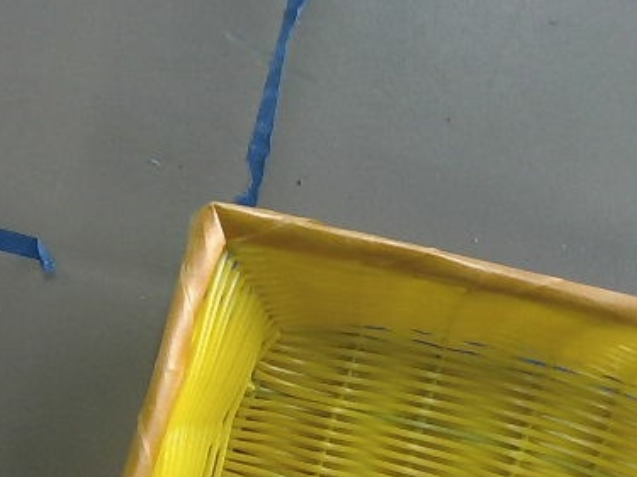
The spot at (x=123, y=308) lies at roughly 35.2 cm from the camera.
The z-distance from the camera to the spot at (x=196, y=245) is 28.5 cm.
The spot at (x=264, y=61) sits 36.9 cm from the camera.
